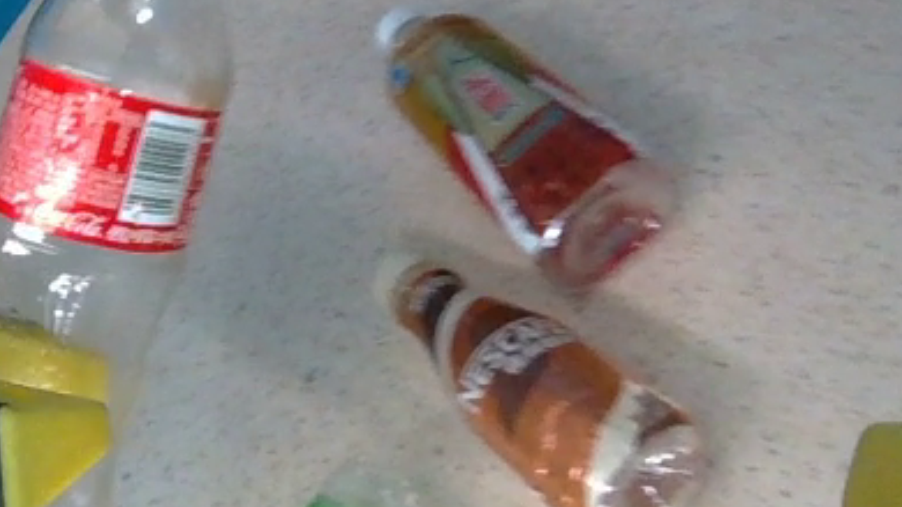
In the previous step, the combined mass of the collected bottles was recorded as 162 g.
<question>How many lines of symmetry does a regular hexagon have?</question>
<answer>A regular hexagon has six lines of symmetry.</answer>
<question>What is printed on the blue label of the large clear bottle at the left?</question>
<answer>The label is red, not blue; it shows a barcode and white lettering.</answer>
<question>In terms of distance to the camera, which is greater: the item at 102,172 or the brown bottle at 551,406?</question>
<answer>It's the brown bottle.</answer>
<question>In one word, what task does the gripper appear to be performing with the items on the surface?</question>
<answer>Sorting</answer>
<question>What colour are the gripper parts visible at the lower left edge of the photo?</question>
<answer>Yellow</answer>
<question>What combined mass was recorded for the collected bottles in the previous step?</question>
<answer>162 g</answer>
